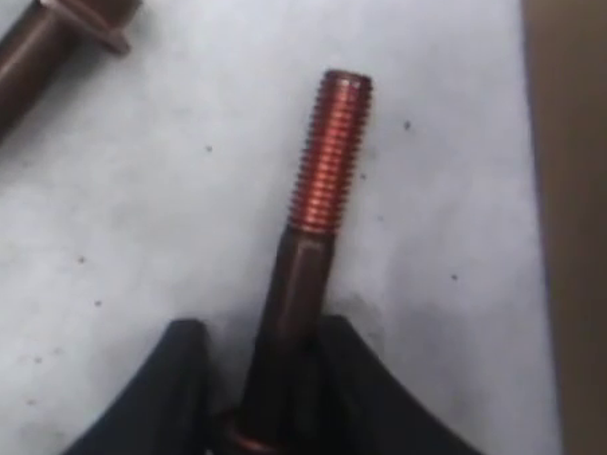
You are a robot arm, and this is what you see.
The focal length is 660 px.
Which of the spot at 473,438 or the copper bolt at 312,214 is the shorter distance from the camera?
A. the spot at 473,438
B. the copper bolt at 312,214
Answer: B
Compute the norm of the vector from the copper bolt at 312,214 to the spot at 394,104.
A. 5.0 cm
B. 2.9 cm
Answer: B
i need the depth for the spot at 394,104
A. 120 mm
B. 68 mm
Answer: A
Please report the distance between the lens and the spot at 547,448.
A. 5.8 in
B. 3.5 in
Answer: A
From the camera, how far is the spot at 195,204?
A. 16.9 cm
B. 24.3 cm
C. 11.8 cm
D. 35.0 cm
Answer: C
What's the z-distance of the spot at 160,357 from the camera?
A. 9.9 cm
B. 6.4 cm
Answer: A
